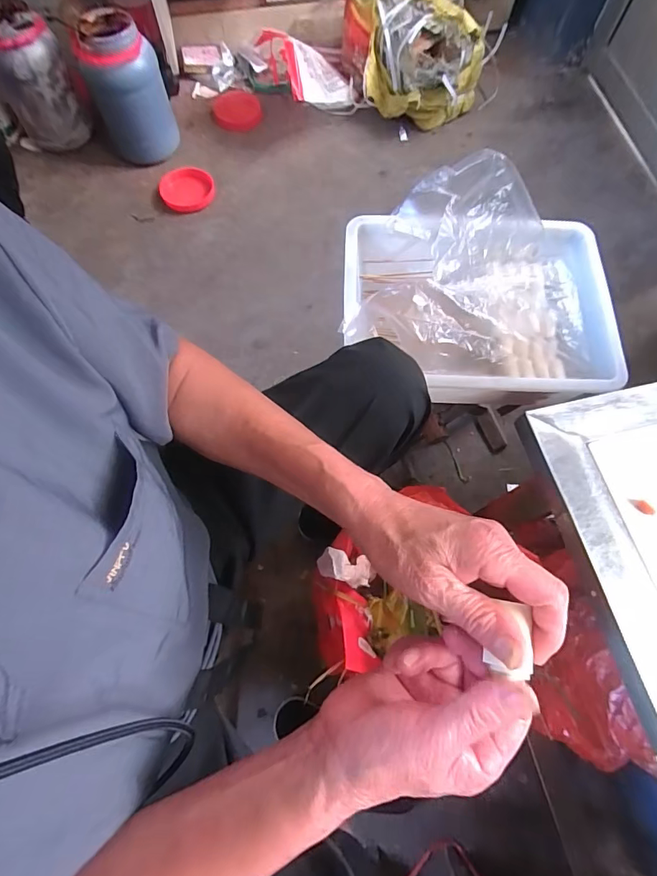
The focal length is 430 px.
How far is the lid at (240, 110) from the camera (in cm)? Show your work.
Endpoints: (211, 110), (262, 110)
Real size ≈ 13.8 cm
Size in pixels = 262 - 211 = 51 px
Depth = focal length * real size / size in pixels = 430 * 13.8 / 51 = 116.4 cm
